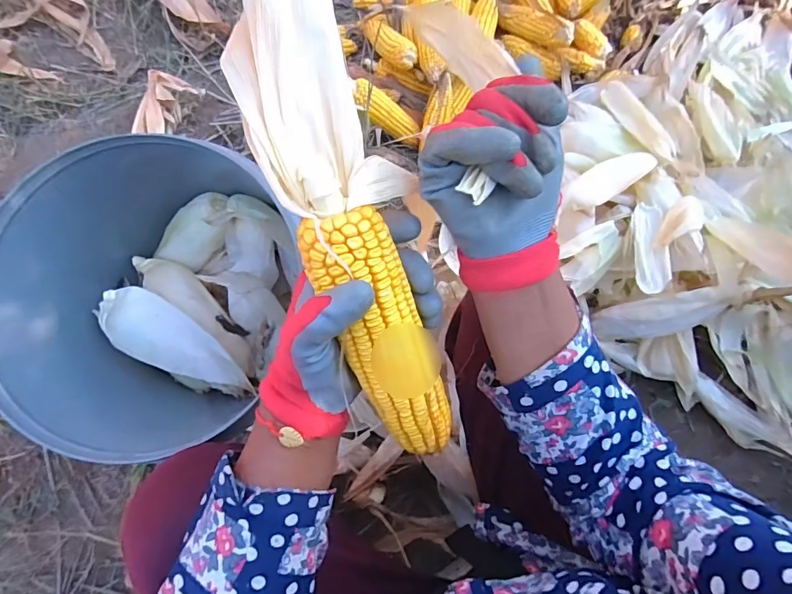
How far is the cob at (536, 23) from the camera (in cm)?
85.0
